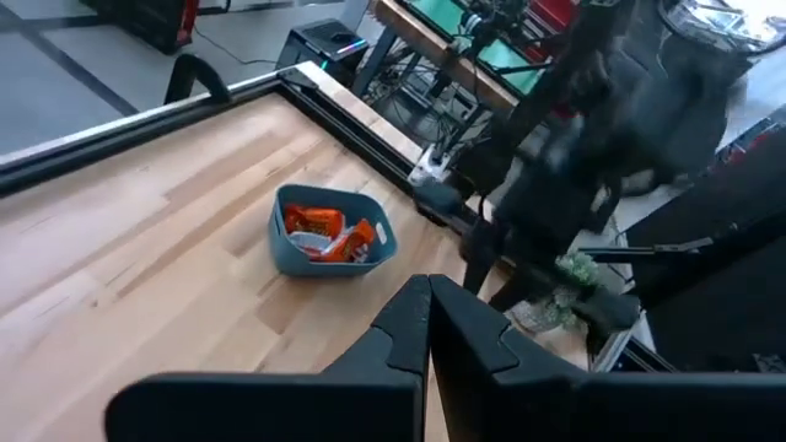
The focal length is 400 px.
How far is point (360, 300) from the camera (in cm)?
50.8
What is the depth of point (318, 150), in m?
0.67
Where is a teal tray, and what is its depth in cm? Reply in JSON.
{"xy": [289, 255], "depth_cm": 44.6}
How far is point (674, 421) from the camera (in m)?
0.04
